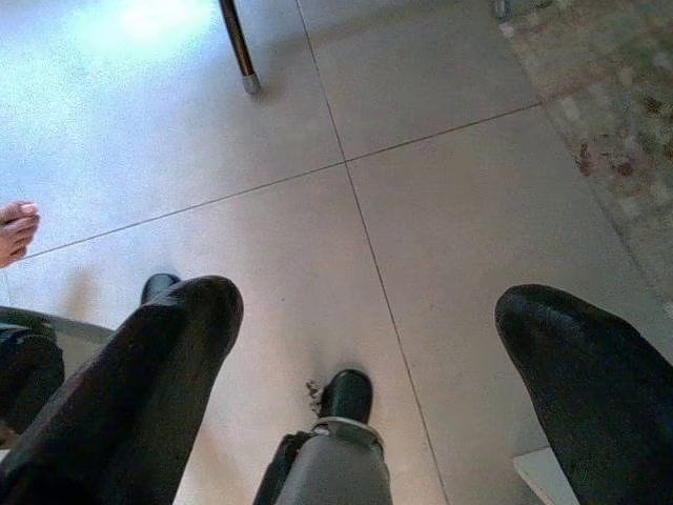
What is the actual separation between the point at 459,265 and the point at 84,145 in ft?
2.031

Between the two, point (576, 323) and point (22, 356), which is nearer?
point (576, 323)

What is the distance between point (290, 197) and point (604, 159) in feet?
1.577

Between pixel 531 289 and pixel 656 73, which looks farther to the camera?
pixel 656 73

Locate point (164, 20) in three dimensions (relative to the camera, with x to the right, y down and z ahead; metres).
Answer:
(-0.282, -0.367, 0.693)

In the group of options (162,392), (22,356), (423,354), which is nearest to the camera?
(162,392)

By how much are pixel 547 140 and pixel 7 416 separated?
2.314 ft

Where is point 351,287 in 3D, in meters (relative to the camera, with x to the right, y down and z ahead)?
(0.022, 0.064, 0.635)

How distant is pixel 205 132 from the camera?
672 mm

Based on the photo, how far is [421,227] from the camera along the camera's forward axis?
2.098ft

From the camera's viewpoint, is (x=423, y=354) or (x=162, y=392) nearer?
(x=162, y=392)

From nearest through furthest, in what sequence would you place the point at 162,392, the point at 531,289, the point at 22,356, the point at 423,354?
the point at 162,392 → the point at 531,289 → the point at 22,356 → the point at 423,354

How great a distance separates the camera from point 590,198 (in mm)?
639

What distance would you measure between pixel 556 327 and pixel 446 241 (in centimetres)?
57.0

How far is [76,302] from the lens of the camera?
2.166 ft

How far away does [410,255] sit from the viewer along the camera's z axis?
636 mm

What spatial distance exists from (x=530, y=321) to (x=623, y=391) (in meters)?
0.025

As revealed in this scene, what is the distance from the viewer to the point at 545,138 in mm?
651

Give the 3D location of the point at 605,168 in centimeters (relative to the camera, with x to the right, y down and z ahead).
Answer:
(40.7, -11.5, 64.2)

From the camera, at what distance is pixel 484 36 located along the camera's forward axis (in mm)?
671

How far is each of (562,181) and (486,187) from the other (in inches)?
4.55

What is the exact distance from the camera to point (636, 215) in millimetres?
633

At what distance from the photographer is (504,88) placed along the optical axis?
66.1 cm
